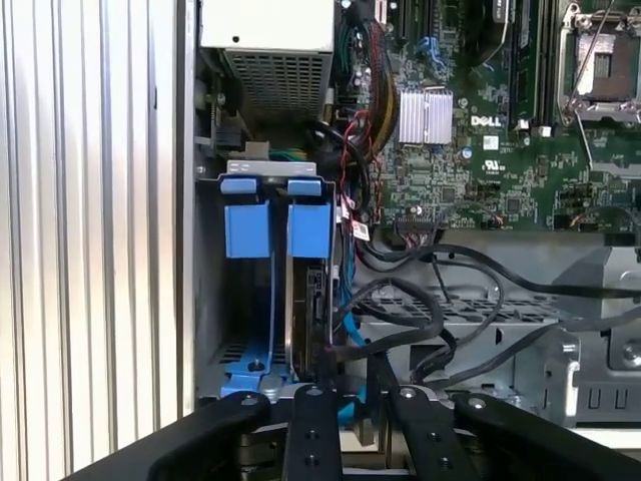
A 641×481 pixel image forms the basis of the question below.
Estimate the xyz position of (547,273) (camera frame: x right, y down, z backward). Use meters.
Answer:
(0.209, 0.025, -0.362)

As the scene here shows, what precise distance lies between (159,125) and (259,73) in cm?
16.7

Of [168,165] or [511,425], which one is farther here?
[168,165]

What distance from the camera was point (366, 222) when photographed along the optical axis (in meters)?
0.338

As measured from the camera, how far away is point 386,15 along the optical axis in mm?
320

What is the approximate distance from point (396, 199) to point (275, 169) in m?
0.166

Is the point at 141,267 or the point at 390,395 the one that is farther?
the point at 141,267

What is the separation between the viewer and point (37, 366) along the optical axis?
342 mm

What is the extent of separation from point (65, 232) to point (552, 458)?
37.5 cm

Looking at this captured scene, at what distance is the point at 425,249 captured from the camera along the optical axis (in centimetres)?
33.5

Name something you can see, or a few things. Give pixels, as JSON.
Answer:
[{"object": "black disk wire", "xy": [438, 319]}, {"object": "perforated cage", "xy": [481, 312]}]

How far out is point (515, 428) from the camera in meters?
0.088

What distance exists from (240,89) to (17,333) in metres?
0.295

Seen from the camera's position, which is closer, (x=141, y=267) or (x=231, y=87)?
(x=231, y=87)

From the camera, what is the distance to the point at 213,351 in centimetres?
24.5

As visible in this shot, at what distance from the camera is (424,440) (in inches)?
3.31

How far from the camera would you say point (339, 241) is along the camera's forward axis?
27.0 cm

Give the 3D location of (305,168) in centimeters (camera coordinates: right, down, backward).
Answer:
(-0.7, -3.8, -19.8)
